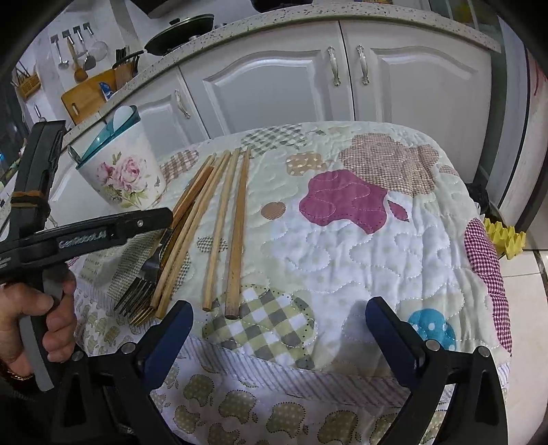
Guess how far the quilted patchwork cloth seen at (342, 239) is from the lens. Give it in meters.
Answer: 0.141
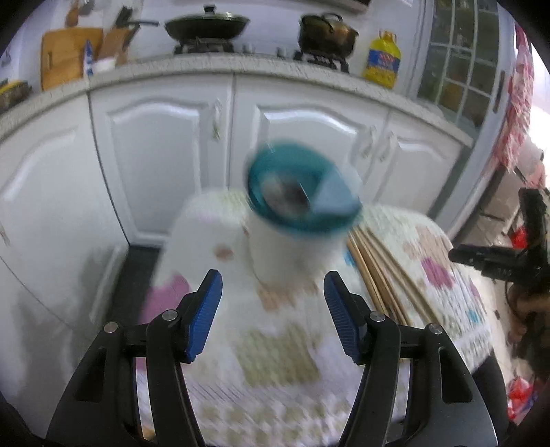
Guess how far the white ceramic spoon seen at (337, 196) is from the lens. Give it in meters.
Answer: 0.229
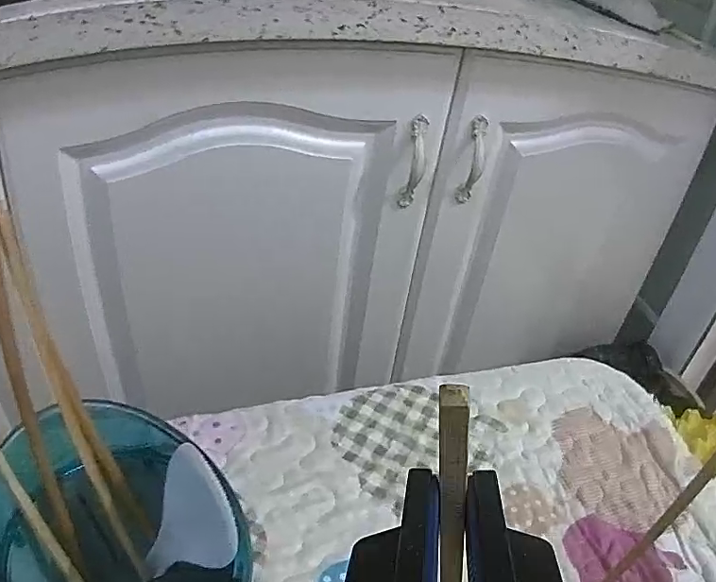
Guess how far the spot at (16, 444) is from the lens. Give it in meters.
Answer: 0.215
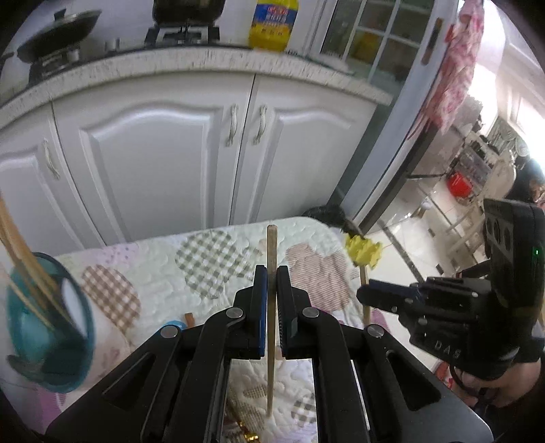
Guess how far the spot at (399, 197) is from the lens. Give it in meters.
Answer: 0.975
